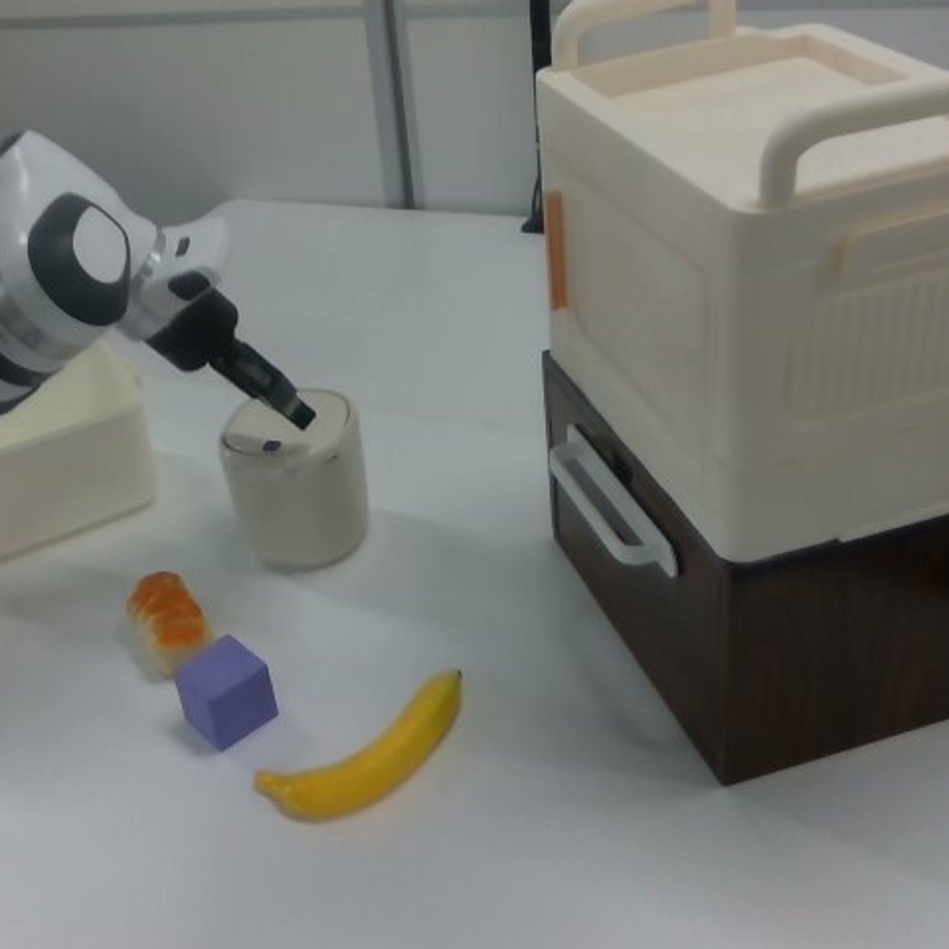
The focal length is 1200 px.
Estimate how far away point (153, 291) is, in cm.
95.7
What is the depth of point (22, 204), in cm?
87.7
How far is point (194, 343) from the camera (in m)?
1.002
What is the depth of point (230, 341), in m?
1.016
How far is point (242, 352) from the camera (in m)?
1.021
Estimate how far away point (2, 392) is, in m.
0.911
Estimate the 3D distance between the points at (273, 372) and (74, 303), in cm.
21.0
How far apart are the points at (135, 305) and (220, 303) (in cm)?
8.1
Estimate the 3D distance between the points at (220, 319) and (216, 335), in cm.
1.4
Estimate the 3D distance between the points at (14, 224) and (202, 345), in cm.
19.5
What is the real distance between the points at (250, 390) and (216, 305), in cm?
8.8
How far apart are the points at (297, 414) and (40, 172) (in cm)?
31.6
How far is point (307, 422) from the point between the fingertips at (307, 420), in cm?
1.4
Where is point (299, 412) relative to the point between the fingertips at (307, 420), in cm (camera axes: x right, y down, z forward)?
-0.6, -0.6, -2.3
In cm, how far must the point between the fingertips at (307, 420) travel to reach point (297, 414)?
2.5
